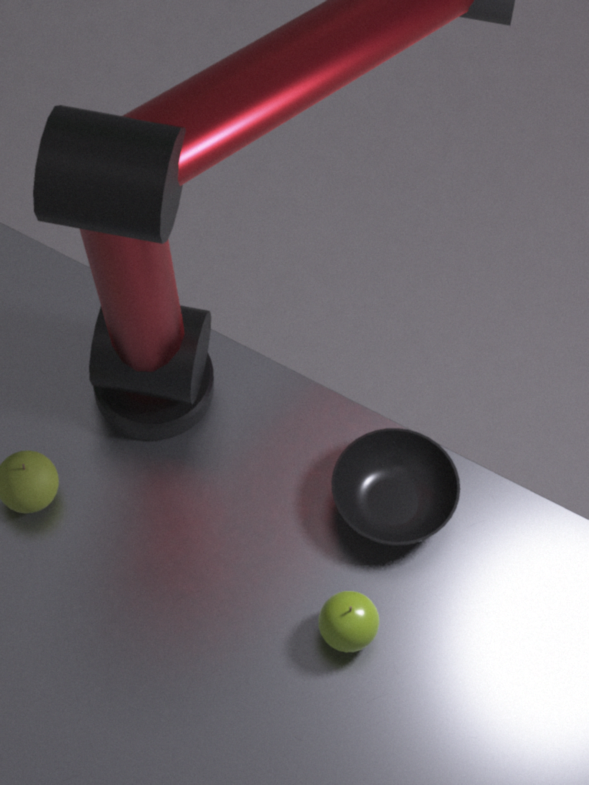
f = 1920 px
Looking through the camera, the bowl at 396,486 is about 6.9 ft away.
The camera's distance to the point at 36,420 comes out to 7.0 ft.
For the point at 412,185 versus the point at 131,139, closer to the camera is the point at 131,139.
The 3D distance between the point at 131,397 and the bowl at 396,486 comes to 1.0 ft.
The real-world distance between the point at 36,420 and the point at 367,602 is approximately 1.4 ft.
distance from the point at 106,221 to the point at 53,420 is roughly 1.8 ft
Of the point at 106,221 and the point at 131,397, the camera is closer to the point at 106,221.
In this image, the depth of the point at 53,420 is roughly 7.0 ft.
